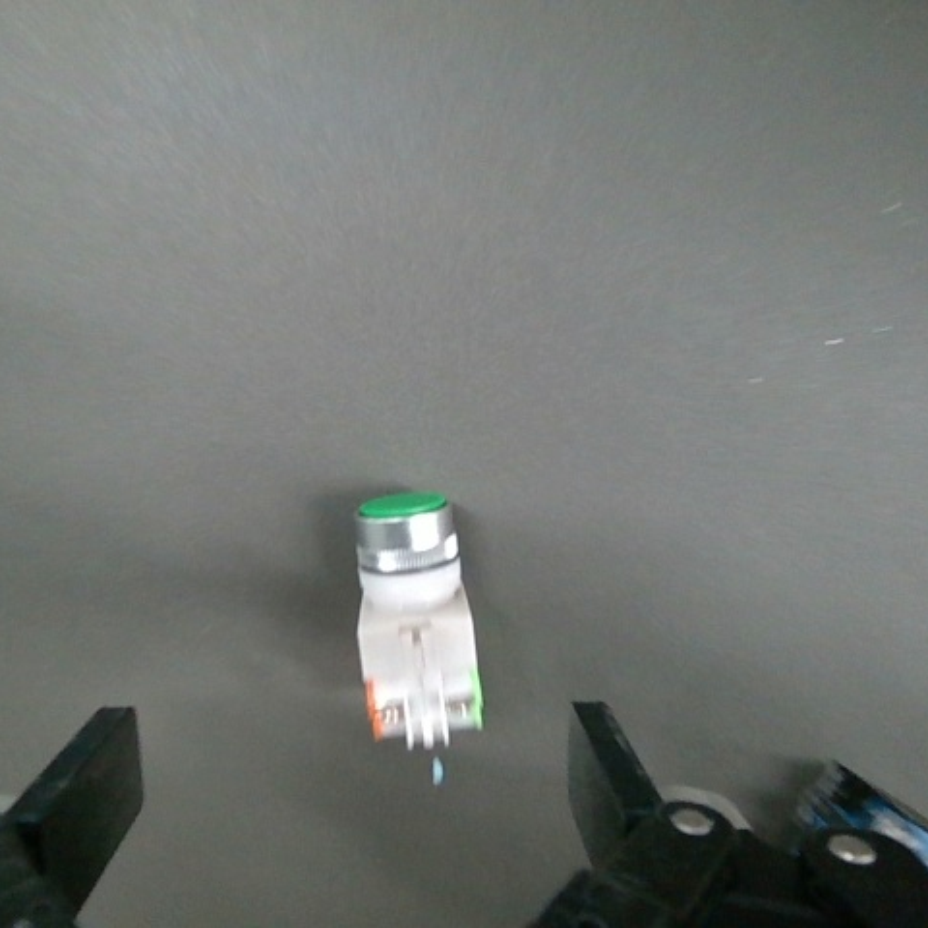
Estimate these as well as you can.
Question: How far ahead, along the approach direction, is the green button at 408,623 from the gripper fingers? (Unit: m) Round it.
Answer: 0.03

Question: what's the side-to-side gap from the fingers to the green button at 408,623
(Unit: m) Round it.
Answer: 0.01 right

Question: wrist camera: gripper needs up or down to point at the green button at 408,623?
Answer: up

